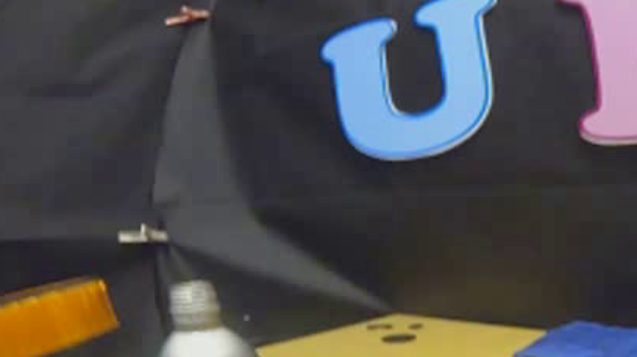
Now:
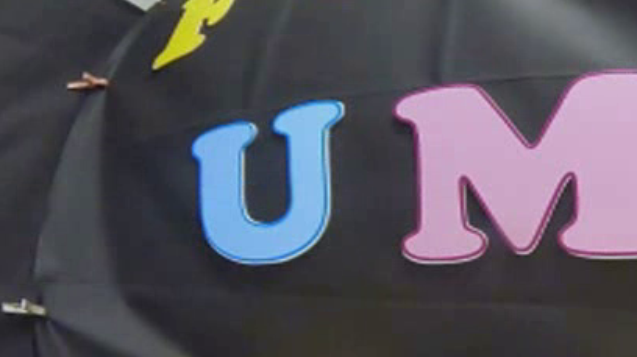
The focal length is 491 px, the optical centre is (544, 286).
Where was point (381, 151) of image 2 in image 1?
[543, 36]
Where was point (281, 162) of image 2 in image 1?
[430, 53]
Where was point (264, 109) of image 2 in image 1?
[402, 6]
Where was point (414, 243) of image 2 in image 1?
[594, 122]
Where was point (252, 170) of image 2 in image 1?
[395, 65]
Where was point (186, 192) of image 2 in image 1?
[320, 97]
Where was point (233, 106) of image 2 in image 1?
[364, 9]
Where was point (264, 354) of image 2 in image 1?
[415, 260]
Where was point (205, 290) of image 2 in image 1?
[347, 196]
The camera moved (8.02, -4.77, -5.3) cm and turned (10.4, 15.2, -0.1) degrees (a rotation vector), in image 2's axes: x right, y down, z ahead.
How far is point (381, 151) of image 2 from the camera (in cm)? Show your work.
Same point in image 1: (543, 36)
Lens distortion: too large to triangulate
Depth by eye ≈ 65.9 cm
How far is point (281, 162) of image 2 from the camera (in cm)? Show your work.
Same point in image 1: (430, 53)
Lens distortion: too large to triangulate
Depth by eye ≈ 69.5 cm
